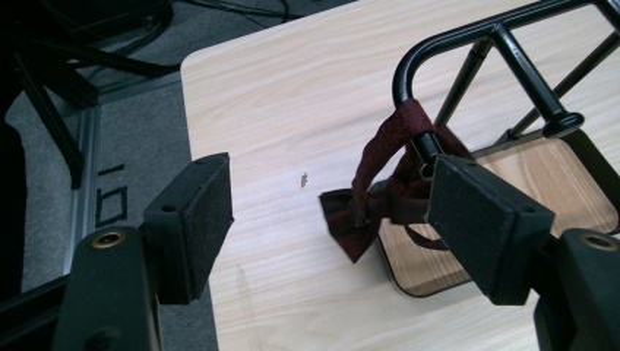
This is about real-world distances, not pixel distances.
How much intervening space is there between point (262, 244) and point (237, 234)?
28mm

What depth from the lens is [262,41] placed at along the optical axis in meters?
0.405

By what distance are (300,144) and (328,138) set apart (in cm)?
3.0

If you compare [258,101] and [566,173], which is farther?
[258,101]

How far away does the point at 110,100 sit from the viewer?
1279 millimetres

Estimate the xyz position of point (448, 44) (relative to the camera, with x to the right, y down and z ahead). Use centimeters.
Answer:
(5.6, -5.4, 12.9)

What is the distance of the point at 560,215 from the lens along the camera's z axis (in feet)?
0.878

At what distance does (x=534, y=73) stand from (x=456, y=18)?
0.312m

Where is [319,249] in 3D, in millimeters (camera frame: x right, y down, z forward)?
(9, 68, 292)

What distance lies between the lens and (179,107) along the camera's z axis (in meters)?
1.208

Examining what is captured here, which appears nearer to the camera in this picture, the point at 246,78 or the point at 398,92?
the point at 398,92

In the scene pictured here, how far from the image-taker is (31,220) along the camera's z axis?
1.098m

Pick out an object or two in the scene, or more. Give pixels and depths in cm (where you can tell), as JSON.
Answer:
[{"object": "dark red bow tie", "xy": [366, 212]}, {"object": "wooden tray", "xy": [578, 176], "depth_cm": 27.8}, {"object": "black hook rack", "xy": [468, 37], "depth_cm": 12.9}]

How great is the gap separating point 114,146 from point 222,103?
1.026 metres

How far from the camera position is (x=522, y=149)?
29.3 centimetres

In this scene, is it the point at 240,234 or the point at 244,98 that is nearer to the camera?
the point at 240,234

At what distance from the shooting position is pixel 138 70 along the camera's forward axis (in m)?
1.248

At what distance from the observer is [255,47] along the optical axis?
1.323ft
